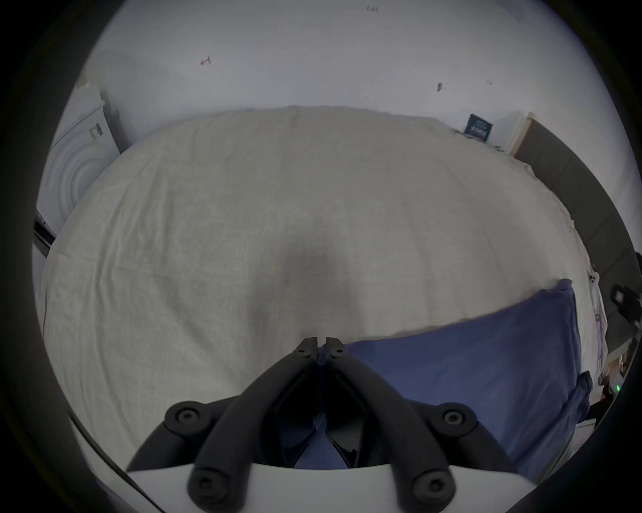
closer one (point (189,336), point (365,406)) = point (365,406)
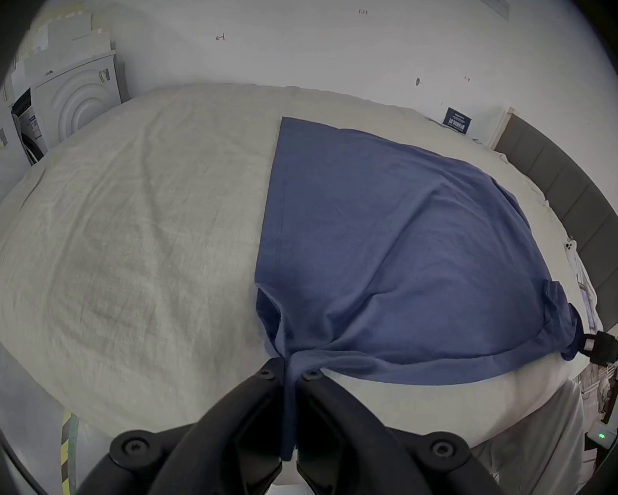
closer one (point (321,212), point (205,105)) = point (321,212)
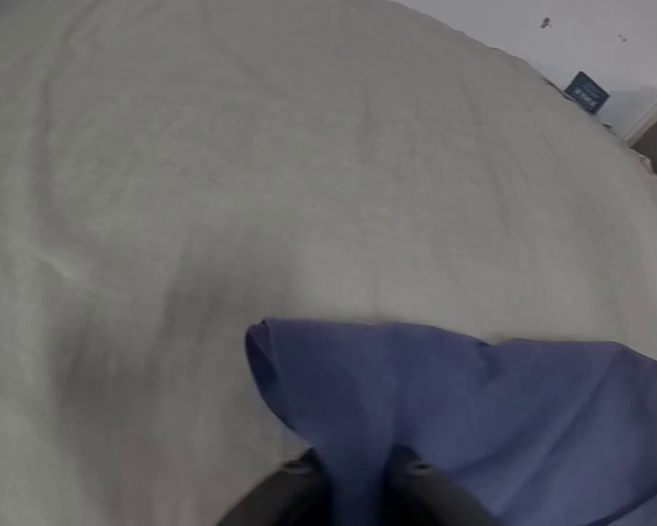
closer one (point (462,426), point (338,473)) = point (338,473)
